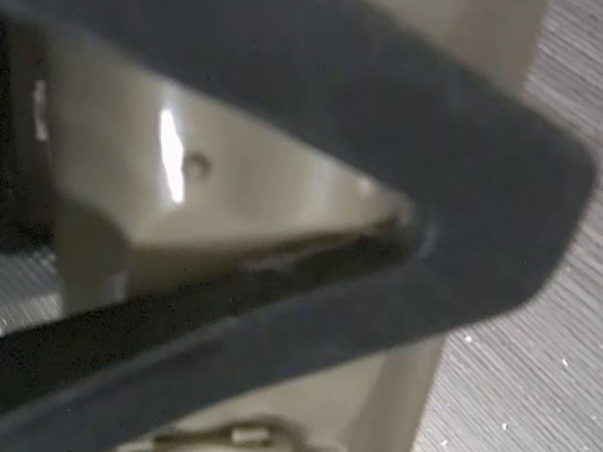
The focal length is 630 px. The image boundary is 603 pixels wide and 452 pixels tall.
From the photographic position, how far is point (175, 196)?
6.1 cm

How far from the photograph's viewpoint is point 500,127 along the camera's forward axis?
2.15 inches

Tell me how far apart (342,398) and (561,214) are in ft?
0.098

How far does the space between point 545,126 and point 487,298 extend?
0.050 feet

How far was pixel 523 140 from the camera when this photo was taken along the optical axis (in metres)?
0.056

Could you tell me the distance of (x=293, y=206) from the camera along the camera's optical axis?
0.061 m

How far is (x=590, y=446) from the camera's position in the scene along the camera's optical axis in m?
0.248

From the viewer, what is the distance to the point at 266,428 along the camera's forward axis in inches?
2.94

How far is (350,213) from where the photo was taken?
0.062 meters

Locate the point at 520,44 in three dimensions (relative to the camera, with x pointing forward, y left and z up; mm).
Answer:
(64, -20, 15)

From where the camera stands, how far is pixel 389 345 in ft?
0.203

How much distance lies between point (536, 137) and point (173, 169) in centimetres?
3.2

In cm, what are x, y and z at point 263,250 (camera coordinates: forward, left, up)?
(6.3, 0.4, -0.3)

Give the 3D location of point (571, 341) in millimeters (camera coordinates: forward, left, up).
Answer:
(255, -102, -44)

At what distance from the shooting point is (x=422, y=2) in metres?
0.059
